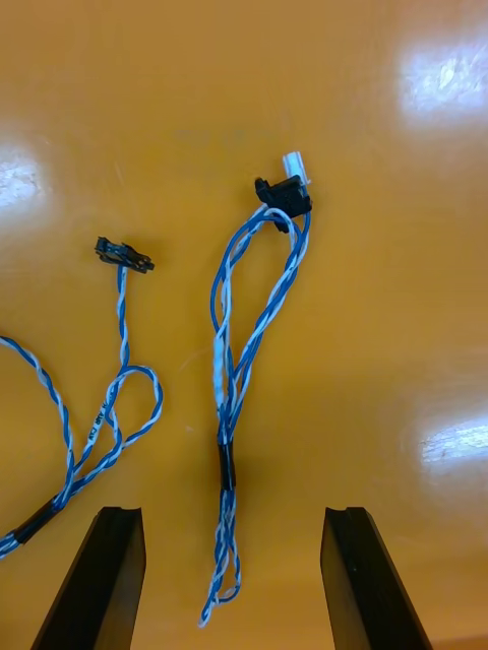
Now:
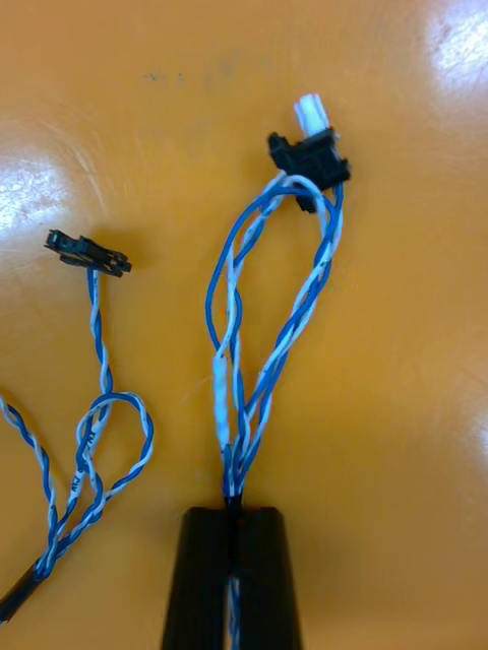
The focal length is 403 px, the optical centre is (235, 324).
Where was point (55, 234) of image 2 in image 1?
[102, 240]
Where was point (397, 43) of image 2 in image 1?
[357, 122]
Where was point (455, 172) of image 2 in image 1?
[393, 214]
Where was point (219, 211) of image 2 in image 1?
[222, 229]
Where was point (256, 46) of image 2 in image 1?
[259, 114]
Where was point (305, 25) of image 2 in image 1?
[294, 104]
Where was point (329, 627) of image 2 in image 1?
[283, 554]
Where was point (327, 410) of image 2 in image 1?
[292, 382]
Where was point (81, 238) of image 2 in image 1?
[123, 244]
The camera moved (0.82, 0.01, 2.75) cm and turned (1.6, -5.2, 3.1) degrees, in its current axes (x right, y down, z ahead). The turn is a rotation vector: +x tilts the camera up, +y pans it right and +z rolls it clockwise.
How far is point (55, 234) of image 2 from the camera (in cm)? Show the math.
In image 1: (102, 240)
Lens distortion: small
Without the rotation = (102, 240) rotated by (-1.6, 5.2, -3.1) degrees = (138, 260)
Disparity in x = 138 − 55 = 83 px
Pixels from centre = 138 − 235 = -97 px
Depth = (focal length × move right − pixels from centre × move ahead) ÷ disparity = (403 × 0.82 − (-97) × 2.75) ÷ 83 = (330.46 − (-266.75)) ÷ 83 = 597.21 ÷ 83 = 7.2 cm
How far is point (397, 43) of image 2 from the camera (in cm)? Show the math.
In image 1: (357, 122)
Lens distortion: too large to triangulate
Estimated depth ≈ 6.9 cm
